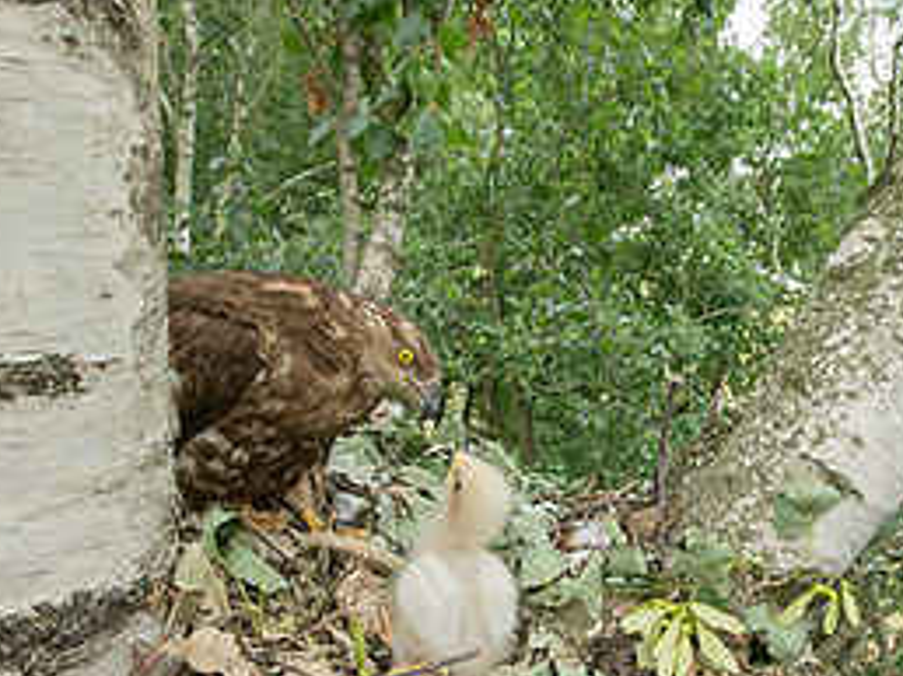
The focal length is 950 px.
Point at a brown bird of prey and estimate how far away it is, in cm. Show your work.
Pixel: (281, 380)
Opposite edges: (180, 418), (421, 334)
Apparent size = √((421 - 180)² + (418 - 334)²) = 255 px
Real size ≈ 29.4 cm
Depth = focal length × real size / apparent size = 950 × 29.4 / 255 = 109.5 cm
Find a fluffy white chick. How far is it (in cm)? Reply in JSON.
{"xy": [460, 579], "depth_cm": 78.4}
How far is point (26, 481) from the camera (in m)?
0.57
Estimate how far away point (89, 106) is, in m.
0.55
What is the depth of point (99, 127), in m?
0.56
